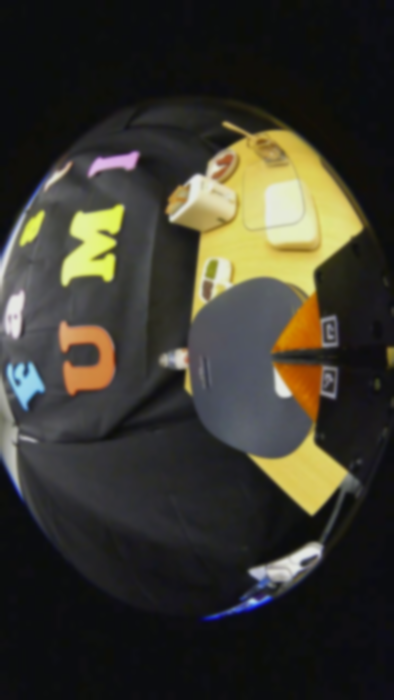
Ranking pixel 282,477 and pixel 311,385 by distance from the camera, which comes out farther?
pixel 282,477
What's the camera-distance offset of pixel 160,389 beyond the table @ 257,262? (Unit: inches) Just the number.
16.3
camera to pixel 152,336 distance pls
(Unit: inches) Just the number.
27.9
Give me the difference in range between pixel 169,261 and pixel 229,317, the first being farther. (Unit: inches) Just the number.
18.6
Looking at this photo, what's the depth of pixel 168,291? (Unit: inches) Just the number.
27.5
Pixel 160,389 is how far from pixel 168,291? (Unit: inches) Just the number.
17.6
